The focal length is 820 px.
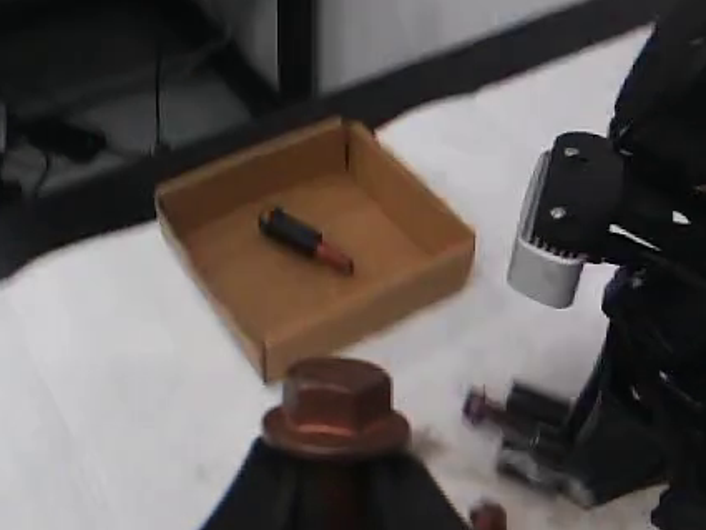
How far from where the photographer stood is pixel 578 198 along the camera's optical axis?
30.1 cm

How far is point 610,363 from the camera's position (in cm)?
33.9

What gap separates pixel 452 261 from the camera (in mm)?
514

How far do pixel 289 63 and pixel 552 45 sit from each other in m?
0.933

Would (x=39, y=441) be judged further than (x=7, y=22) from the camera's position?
No

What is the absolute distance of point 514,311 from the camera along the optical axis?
0.533 m

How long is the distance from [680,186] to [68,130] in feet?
5.293

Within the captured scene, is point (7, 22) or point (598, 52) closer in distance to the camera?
point (598, 52)

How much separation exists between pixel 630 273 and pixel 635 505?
172mm

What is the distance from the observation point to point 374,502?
0.099m

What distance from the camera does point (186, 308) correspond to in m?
0.526

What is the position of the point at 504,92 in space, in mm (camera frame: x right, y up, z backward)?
(128, 147, -708)

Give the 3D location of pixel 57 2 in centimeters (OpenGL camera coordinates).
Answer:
(-72.9, 64.7, -200.5)

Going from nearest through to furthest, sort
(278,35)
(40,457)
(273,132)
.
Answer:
(40,457) → (273,132) → (278,35)

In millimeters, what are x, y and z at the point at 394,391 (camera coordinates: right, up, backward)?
(24, -75, -485)

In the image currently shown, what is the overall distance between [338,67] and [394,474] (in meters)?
1.512

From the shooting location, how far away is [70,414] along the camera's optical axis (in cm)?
46.7

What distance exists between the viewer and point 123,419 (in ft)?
1.525

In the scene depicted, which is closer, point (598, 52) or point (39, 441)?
point (39, 441)

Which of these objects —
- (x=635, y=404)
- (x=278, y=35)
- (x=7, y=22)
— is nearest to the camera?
(x=635, y=404)

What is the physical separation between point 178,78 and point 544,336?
157.7cm

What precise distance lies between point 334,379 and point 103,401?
397 mm

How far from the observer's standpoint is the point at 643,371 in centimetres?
31.9
